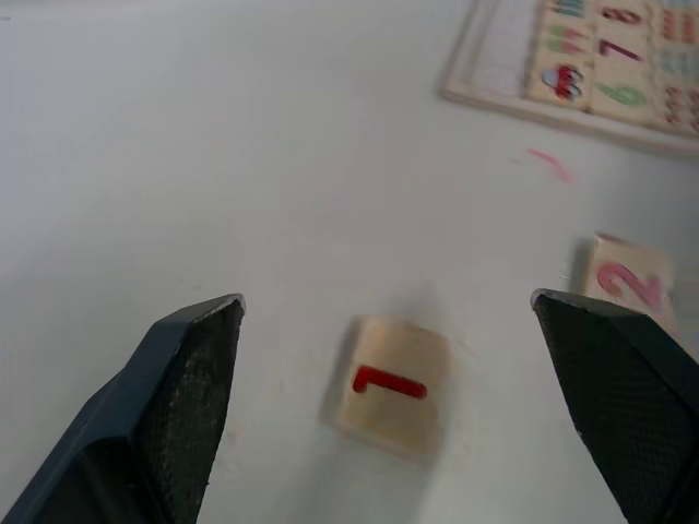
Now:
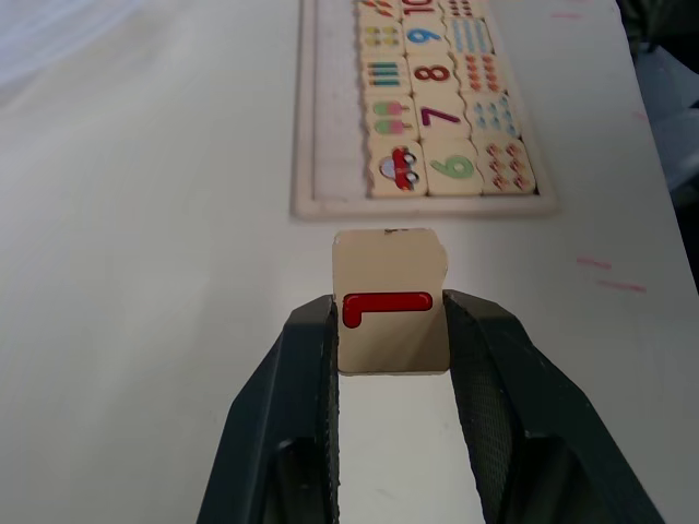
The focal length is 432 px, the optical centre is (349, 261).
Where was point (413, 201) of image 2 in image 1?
[568, 111]
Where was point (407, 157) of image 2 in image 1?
[574, 74]
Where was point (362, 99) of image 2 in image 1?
[538, 21]
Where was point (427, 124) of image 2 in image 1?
[604, 54]
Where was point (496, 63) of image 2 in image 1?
[695, 22]
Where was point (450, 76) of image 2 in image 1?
[641, 22]
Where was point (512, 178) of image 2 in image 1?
[689, 120]
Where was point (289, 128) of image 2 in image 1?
[457, 28]
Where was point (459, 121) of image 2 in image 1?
[641, 60]
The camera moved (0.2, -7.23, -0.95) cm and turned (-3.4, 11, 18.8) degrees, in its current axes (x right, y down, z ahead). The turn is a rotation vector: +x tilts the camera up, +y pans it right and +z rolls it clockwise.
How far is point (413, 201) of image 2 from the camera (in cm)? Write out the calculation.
Match in image 1: (568, 111)
Lens distortion: small
Without the rotation = (568, 111) rotated by (3.4, -11, -18.8) degrees = (417, 45)
Disparity in y = 45 - 201 = -156 px
Pixels from centre = 45 - 261 = -216 px
Depth = (focal length * move down - pixels from centre * move ahead) / disparity = (432 * (-7.23) - (-216) * (-0.95)) / (-156) = (-3123.36 - 205.2) / (-156) = -3328.56 / (-156) = 21.3 cm
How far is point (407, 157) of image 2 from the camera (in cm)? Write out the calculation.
Match in image 1: (574, 74)
Lens distortion: small
Without the rotation = (574, 74) rotated by (3.4, -11, -18.8) degrees = (412, 8)
Disparity in y = 8 - 157 = -149 px
Pixels from centre = 8 - 261 = -253 px
Depth = (focal length * move down - pixels from centre * move ahead) / disparity = (432 * (-7.23) - (-253) * (-0.95)) / (-149) = (-3123.36 - 240.35) / (-149) = -3363.71 / (-149) = 22.6 cm
